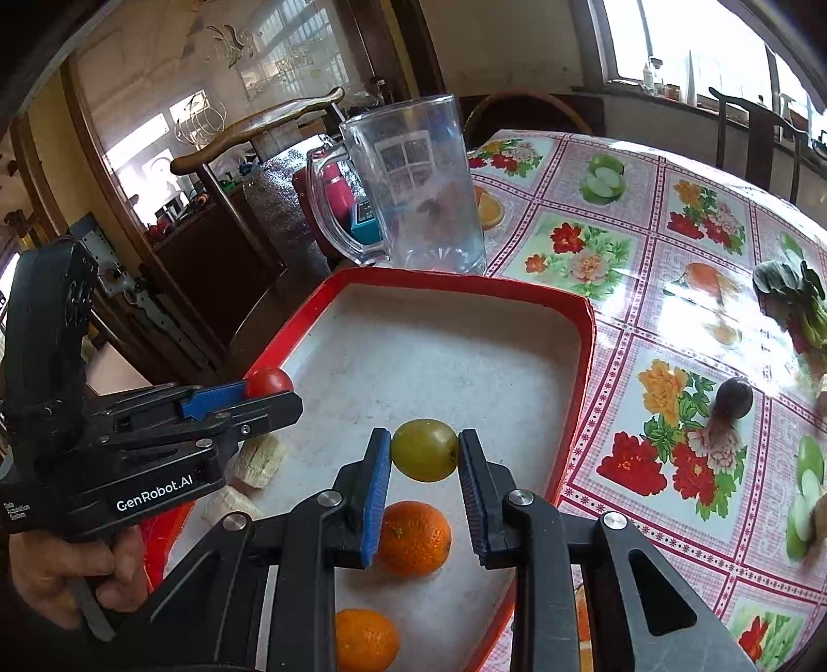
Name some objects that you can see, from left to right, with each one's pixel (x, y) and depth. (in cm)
- wooden chair: [245, 130], 44.8 cm
- beige food chunk: [260, 457], 16.6 cm
- clear glass mug: [409, 160], 17.8 cm
- white tray with red rim: [508, 362], 19.1 cm
- wooden chair: [521, 109], 116.5 cm

